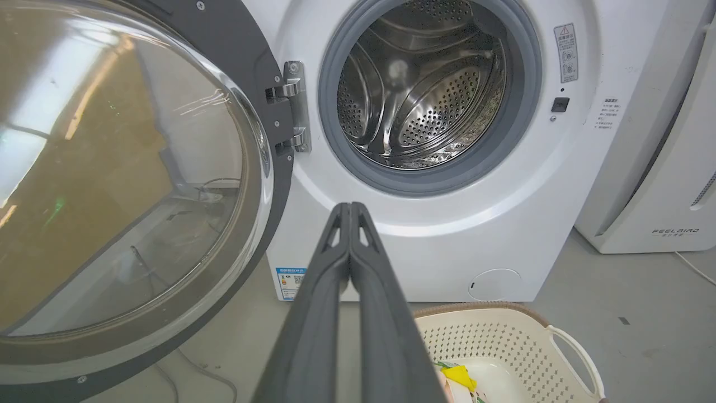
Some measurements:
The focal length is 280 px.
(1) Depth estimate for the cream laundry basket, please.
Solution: The depth is 51.2 centimetres.
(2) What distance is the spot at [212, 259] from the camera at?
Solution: It's about 34.1 centimetres away.
